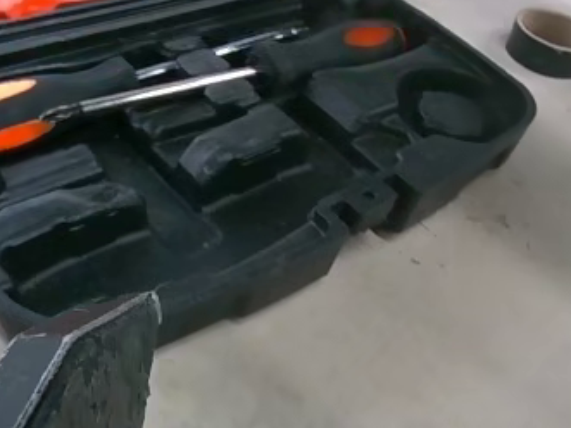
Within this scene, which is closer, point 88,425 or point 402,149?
point 88,425

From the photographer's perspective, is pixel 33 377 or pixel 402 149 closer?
pixel 33 377

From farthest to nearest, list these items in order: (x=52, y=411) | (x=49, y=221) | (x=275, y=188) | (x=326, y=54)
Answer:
(x=326, y=54)
(x=275, y=188)
(x=49, y=221)
(x=52, y=411)

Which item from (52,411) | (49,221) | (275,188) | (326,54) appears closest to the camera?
(52,411)

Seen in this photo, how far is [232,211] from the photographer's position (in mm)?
244

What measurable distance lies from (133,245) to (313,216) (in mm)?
59

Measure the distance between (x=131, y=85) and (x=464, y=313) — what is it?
0.15 metres

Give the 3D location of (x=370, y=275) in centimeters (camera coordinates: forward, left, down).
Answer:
(24.1, -3.0, 2.2)

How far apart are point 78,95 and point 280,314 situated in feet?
0.36

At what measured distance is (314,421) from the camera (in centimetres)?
19.5

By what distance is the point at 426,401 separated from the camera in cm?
20.6

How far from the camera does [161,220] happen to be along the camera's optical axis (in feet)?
0.76

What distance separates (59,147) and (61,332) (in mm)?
179

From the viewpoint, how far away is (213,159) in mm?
247

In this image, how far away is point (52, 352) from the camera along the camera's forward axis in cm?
7.3

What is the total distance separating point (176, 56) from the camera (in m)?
0.29

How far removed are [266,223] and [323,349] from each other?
0.169 feet

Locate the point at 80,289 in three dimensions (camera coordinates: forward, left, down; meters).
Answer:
(0.207, 0.061, 0.023)

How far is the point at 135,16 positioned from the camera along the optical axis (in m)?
0.30

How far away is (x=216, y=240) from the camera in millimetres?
231

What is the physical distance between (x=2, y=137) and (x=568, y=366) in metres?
0.21

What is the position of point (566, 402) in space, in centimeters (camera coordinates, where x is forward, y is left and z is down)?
(21.2, -9.2, 6.2)

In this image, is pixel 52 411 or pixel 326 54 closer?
pixel 52 411
